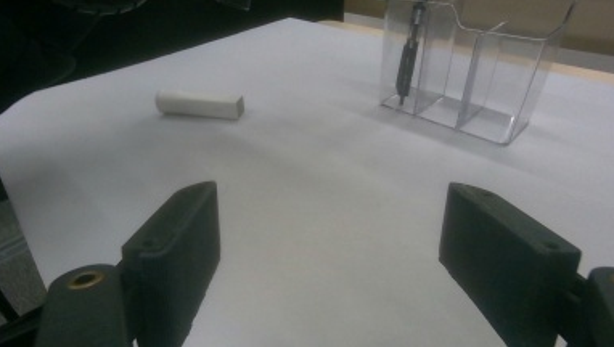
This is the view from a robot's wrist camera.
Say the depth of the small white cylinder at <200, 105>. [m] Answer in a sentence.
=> The small white cylinder at <200, 105> is at a depth of 0.347 m.
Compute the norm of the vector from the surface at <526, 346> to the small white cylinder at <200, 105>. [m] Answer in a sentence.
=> The vector from the surface at <526, 346> to the small white cylinder at <200, 105> has a length of 0.330 m.
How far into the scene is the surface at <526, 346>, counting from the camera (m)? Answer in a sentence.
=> Measured from the camera, the surface at <526, 346> is 0.074 m away.
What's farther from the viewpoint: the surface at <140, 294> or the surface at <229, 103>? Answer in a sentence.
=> Of the two, the surface at <140, 294> and the surface at <229, 103>, the farther is the surface at <229, 103>.
